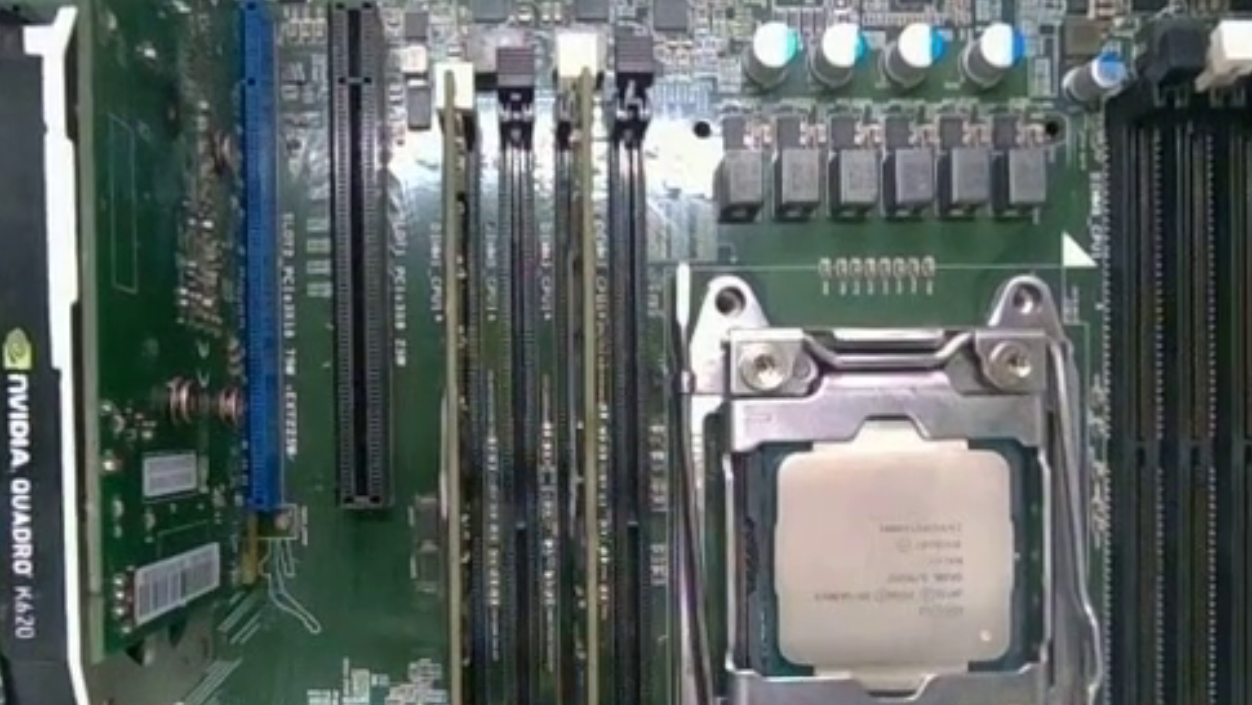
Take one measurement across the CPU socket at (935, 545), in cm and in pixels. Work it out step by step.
Physical size ≈ 7.6 cm
Endpoints: (676, 552), (1084, 541)
Size in pixels = √((1084 - 676)² + (552 - 541)²) = 408 px
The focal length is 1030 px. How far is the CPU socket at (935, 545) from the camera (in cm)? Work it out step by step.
Depth = focal length × physical size / size in pixels = 1030 × 7.6 / 408 = 19.2 cm
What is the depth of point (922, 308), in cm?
19.1
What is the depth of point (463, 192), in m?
0.185
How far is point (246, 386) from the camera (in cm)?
17.7
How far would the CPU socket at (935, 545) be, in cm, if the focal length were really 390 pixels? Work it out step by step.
Depth = focal length × physical size / size in pixels = 390 × 7.6 / 408 = 7.3 cm
